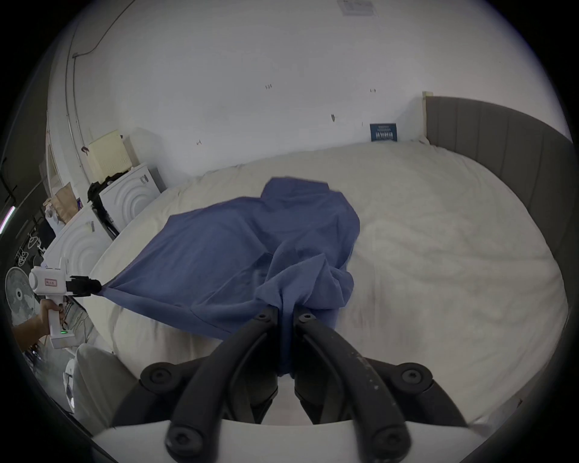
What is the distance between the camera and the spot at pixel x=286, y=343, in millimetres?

86 millimetres.

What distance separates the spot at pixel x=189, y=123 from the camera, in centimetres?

98.0 centimetres.

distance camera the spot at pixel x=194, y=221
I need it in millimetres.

480 millimetres.

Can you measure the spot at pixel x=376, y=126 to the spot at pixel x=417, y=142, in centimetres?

27.2 centimetres.

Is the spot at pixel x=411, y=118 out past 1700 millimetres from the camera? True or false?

False.

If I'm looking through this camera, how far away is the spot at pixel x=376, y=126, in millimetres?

838 millimetres.

